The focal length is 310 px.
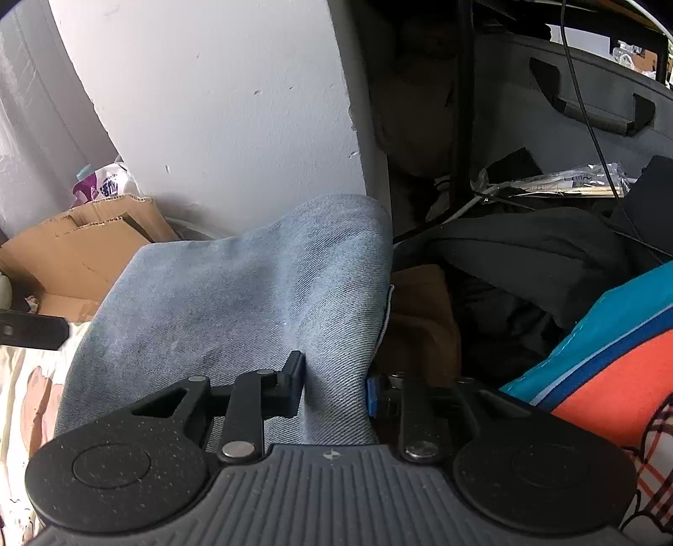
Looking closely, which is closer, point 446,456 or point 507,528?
point 507,528

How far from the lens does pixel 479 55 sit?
292 millimetres

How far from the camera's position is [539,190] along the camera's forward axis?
0.302 m

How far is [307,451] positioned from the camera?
62 millimetres

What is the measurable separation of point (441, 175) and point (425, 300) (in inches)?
13.40

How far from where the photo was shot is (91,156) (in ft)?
1.573

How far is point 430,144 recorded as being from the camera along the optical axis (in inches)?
18.01

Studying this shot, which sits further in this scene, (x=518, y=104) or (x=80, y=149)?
(x=80, y=149)

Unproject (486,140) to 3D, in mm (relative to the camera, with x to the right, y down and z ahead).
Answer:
(206, -195, 353)

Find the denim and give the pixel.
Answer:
(252, 303)

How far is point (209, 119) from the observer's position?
0.745 feet

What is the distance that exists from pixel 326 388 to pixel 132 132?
0.974 ft

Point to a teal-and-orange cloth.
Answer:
(609, 345)

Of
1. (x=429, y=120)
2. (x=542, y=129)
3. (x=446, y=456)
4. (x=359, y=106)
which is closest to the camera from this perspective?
(x=446, y=456)

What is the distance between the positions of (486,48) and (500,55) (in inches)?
0.85

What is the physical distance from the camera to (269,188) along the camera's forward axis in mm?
284

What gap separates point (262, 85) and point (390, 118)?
33.2cm

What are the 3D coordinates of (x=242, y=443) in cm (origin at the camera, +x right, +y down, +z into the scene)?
(-2.0, 3.5, 6.1)

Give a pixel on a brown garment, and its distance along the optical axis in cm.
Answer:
[420,311], 23.3 cm

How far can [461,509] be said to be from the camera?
4.2 cm
